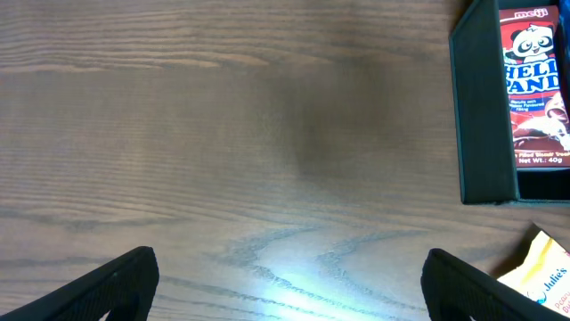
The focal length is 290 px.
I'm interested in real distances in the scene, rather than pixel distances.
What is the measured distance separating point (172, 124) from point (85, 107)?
124 millimetres

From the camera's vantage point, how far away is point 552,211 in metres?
0.270

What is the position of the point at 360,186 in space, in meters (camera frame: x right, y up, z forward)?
(0.075, -0.027, 0.298)

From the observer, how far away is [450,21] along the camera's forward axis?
1.026 ft

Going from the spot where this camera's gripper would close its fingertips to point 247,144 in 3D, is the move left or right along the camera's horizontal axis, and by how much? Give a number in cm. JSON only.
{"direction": "left", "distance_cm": 4.4}

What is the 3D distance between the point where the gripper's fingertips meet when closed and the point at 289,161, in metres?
0.220

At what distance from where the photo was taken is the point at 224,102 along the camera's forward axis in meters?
0.335

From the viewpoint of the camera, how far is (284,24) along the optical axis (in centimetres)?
34.0

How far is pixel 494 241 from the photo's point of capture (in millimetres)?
273

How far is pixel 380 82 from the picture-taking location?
313 mm

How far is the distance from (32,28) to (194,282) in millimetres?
407

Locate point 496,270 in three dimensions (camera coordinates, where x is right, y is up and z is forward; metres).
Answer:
(0.196, -0.103, 0.269)

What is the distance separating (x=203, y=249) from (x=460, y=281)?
0.280 m

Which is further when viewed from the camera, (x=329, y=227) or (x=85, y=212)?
(x=85, y=212)

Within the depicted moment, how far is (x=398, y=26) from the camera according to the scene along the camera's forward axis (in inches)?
12.60

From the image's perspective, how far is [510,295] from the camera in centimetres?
6.3

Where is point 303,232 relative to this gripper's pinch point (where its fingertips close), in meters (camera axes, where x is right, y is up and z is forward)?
(0.017, -0.040, 0.204)

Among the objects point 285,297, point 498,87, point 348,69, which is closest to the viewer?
point 498,87

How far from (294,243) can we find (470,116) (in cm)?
21.0

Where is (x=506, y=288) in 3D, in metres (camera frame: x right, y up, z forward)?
(0.051, -0.030, 0.066)

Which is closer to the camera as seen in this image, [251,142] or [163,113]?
[251,142]

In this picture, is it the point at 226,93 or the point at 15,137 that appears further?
the point at 15,137

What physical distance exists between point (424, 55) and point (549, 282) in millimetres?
240

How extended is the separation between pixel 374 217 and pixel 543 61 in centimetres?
19.3

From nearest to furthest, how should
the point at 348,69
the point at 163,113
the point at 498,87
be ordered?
the point at 498,87 < the point at 348,69 < the point at 163,113

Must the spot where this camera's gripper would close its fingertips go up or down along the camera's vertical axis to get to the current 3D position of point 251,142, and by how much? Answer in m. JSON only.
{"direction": "up", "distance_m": 0.054}

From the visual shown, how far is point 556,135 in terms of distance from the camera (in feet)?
0.759
